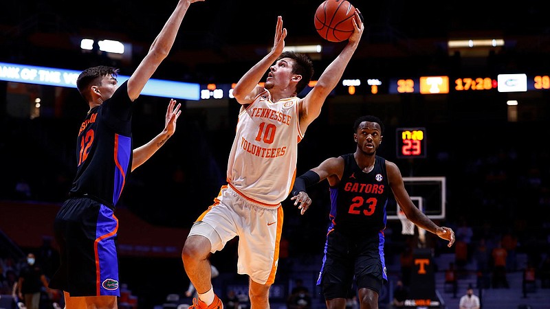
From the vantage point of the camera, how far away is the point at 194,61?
107ft

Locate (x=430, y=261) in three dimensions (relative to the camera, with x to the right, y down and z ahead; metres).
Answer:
(3.47, 2.39, 16.41)

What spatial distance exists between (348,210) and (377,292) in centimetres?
90

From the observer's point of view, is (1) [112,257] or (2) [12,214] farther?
(2) [12,214]

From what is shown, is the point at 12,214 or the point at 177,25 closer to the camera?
the point at 177,25

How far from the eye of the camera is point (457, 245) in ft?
70.9

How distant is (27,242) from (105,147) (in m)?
19.2

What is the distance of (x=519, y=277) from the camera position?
2055cm

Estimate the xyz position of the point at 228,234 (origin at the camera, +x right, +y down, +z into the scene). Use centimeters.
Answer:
(-40, 69, 635)

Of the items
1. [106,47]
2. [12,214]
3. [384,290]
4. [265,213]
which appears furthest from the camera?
[106,47]

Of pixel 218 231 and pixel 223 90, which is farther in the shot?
pixel 223 90

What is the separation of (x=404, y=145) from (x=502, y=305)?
576 centimetres

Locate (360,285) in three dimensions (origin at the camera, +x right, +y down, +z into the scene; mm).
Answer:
(843, 1290, 7223)

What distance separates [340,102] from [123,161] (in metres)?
28.2

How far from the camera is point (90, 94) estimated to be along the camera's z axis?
6.08m

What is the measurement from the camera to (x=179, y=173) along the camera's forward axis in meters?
27.5

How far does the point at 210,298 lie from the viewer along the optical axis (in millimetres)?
6188

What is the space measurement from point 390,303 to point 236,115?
13569 millimetres

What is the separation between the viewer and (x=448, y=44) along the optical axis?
31797mm

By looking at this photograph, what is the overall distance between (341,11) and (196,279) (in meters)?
2.77

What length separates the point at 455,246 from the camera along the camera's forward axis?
22078 mm

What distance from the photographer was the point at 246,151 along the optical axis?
6.51 metres

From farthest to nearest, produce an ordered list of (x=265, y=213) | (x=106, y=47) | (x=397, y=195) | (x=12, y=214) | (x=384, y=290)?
(x=106, y=47) → (x=12, y=214) → (x=384, y=290) → (x=397, y=195) → (x=265, y=213)
